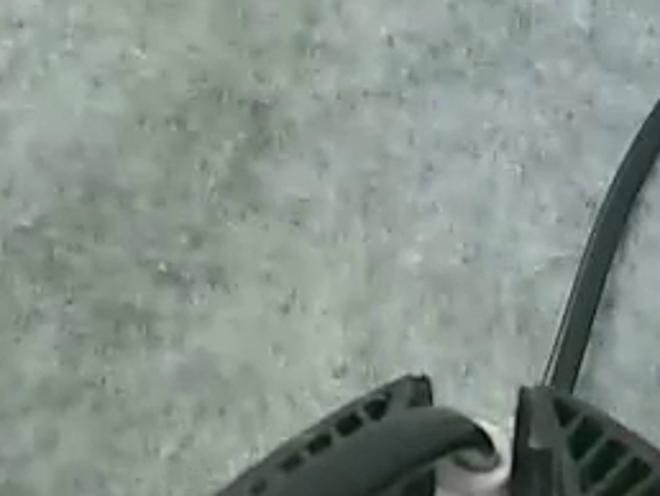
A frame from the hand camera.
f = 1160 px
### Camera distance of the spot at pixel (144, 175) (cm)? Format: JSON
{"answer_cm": 22.8}

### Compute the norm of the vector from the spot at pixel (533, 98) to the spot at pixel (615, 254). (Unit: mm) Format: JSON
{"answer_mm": 35}

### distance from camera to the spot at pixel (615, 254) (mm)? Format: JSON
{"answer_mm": 203}

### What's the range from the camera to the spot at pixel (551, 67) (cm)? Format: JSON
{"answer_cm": 21.7}

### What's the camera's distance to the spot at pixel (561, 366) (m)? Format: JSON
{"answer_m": 0.196}

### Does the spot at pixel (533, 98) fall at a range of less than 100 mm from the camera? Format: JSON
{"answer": false}

